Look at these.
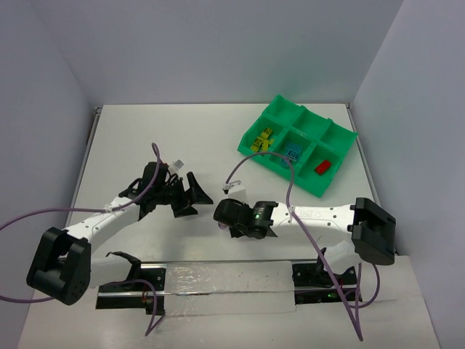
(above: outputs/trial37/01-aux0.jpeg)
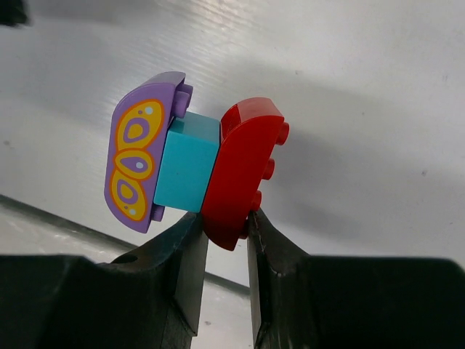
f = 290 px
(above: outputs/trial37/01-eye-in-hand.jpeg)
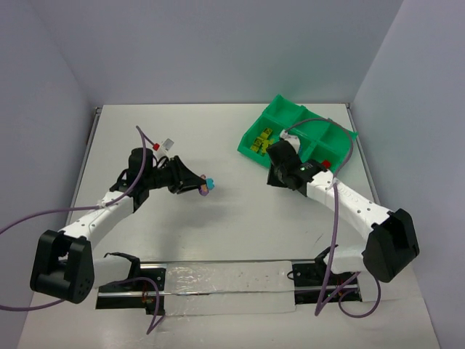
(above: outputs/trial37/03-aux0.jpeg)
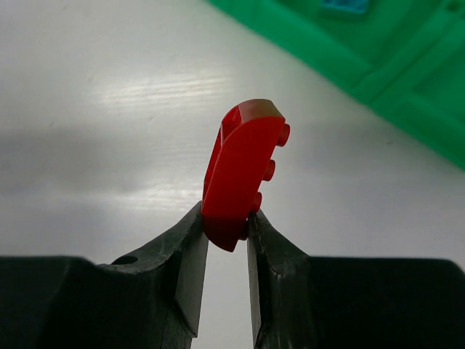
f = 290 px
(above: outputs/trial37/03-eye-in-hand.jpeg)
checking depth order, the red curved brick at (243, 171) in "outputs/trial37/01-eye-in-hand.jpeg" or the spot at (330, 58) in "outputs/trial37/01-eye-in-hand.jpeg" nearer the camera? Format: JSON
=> {"result": "red curved brick at (243, 171) in \"outputs/trial37/01-eye-in-hand.jpeg\""}
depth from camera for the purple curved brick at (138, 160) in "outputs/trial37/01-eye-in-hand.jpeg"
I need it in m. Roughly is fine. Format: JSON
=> {"result_m": 0.11}
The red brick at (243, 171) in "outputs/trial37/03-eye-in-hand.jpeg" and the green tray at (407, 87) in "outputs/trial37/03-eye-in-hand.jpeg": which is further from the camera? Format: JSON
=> {"result": "green tray"}
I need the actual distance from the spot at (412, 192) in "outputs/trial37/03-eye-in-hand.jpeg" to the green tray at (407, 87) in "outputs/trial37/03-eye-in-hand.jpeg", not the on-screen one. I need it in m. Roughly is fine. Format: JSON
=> {"result_m": 0.11}
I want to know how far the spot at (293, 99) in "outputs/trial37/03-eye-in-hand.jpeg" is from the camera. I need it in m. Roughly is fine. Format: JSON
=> {"result_m": 0.24}
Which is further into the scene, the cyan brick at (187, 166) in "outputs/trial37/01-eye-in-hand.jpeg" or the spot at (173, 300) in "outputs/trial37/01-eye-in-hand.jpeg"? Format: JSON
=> {"result": "cyan brick at (187, 166) in \"outputs/trial37/01-eye-in-hand.jpeg\""}
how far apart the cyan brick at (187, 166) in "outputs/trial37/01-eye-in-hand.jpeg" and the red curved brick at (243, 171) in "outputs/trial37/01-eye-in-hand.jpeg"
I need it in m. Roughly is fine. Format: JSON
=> {"result_m": 0.02}
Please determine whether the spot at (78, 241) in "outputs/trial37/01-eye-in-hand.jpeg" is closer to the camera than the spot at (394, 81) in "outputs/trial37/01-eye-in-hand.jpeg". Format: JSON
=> {"result": false}
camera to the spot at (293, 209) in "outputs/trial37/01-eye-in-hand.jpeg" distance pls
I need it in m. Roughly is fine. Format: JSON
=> {"result_m": 0.21}
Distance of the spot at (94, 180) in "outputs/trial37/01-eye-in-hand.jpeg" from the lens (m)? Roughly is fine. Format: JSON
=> {"result_m": 0.22}
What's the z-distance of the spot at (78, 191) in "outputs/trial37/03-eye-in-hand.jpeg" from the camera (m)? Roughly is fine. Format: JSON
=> {"result_m": 0.30}
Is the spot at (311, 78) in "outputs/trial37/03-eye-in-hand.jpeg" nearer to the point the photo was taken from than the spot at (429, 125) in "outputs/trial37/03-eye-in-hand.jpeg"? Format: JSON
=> {"result": false}
